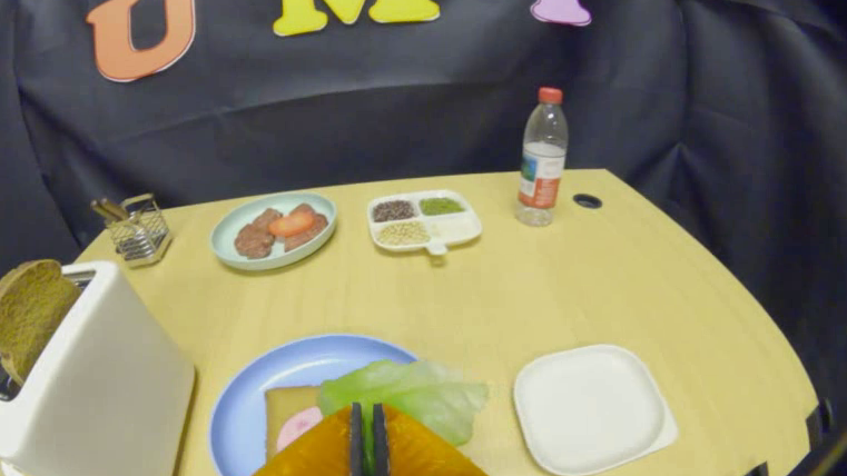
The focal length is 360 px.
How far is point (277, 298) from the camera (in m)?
0.431
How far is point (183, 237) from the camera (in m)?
0.591
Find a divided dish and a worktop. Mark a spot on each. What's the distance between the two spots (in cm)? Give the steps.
Divided dish: pixel (425, 221), depth ≈ 53.8 cm
Worktop: pixel (551, 289), depth ≈ 40.9 cm
Offset across the image ≈ 17.9 cm
Depth offset = 53.8 - 40.9 = 12.9 cm
Total distance = sqrt(offset across the image^2 + depth offset^2) = sqrt(17.9^2 + 12.9^2) = 22.1 cm
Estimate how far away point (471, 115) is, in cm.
76.1
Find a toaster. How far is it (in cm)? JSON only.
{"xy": [99, 396], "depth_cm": 16.6}
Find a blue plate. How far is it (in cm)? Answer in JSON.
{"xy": [250, 389], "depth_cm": 29.5}
